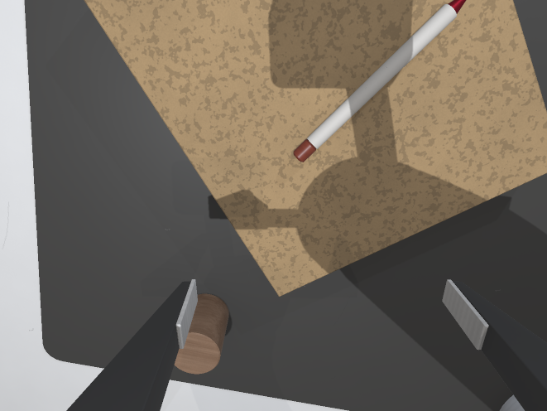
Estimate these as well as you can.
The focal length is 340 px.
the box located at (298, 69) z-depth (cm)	18
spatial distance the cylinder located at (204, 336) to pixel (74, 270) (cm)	12
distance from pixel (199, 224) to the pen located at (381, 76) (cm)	15
